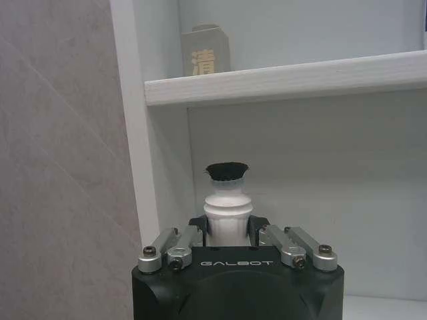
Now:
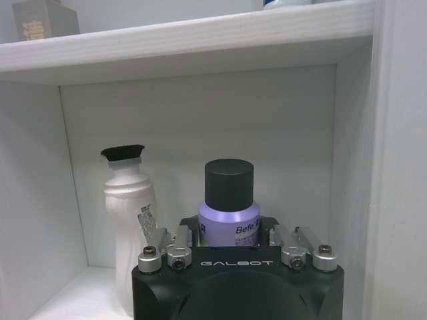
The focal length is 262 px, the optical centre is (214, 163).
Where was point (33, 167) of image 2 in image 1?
[171, 194]
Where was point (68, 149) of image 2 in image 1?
[187, 172]
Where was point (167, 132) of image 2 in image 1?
[298, 153]
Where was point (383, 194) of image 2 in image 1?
out of view
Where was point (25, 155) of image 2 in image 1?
[167, 182]
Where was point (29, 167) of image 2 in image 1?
[169, 193]
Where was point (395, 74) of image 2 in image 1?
out of view
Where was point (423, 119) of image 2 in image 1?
out of view
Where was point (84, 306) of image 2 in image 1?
out of view
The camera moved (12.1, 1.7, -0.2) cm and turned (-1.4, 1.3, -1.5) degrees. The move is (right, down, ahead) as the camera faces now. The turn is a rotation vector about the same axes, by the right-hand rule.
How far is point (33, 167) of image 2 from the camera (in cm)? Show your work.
Match in image 1: (171, 194)
Lens distortion: small
Without the rotation = (171, 194) rotated by (1.4, -1.3, 1.5) degrees = (164, 186)
Shift in x = 164 − 33 = 131 px
Pixels from centre = 164 − 214 = -50 px
Depth = (focal length × move right − pixels from centre × move ahead) ÷ shift = (262 × 12.1 − (-50) × (-0.2)) ÷ 131 = (3170.2 − 10) ÷ 131 = 3160.2 ÷ 131 = 24.1 cm
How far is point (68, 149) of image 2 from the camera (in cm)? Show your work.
Match in image 1: (187, 172)
Lens distortion: small
Without the rotation = (187, 172) rotated by (1.4, -1.3, 1.5) degrees = (181, 165)
Shift in x = 181 − 68 = 113 px
Pixels from centre = 181 − 214 = -33 px
Depth = (focal length × move right − pixels from centre × move ahead) ÷ shift = (262 × 12.1 − (-33) × (-0.2)) ÷ 113 = (3170.2 − 6.6) ÷ 113 = 3163.6 ÷ 113 = 28.0 cm
